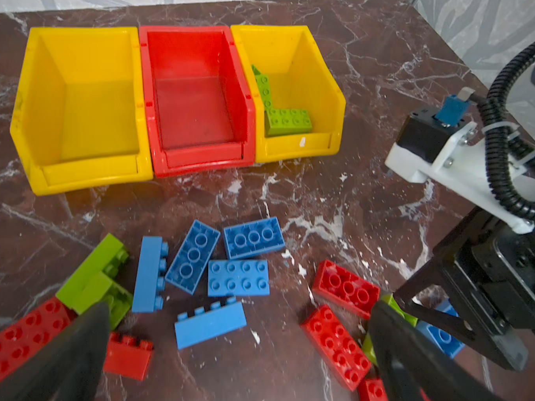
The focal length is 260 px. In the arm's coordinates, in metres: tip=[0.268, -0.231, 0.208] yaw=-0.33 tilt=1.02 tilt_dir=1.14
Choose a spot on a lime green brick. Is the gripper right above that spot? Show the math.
Lime green brick: pixel (110, 254)
Going straight down, the gripper lands at: (204, 333)
Gap right in the picture: about -0.094 m
Gap up in the picture: about 0.061 m
Picture right, in the arm's axes = (cos(yaw), sin(yaw)) = (cos(-0.33), sin(-0.33)) = (0.946, -0.324)
Picture up, in the arm's axes = (-sin(yaw), cos(yaw)) = (0.324, 0.946)
Move = gap right * picture right + gap up * picture up = -0.094 * (0.946, -0.324) + 0.061 * (0.324, 0.946) = (-0.069, 0.088) m
New position = tip + move = (0.268, -0.231) + (-0.069, 0.088) = (0.199, -0.143) m
Distance to move = sqrt((-0.069)^2 + 0.088^2) = 0.112 m
Lined up (within 0.02 m)? 0.112 >= 0.02, so no
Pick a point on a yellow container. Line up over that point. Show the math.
Yellow container: pixel (79, 132)
Going straight down, the gripper lands at: (204, 333)
Gap right in the picture: about -0.173 m
Gap up in the picture: about 0.210 m
Picture right, in the arm's axes = (cos(yaw), sin(yaw)) = (cos(-0.33), sin(-0.33)) = (0.946, -0.324)
Picture up, in the arm's axes = (-sin(yaw), cos(yaw)) = (0.324, 0.946)
Move = gap right * picture right + gap up * picture up = -0.173 * (0.946, -0.324) + 0.210 * (0.324, 0.946) = (-0.096, 0.255) m
New position = tip + move = (0.268, -0.231) + (-0.096, 0.255) = (0.172, 0.024) m
Distance to move = sqrt((-0.096)^2 + 0.255^2) = 0.272 m
Lined up before moving (within 0.02 m)? 0.272 >= 0.02, so no
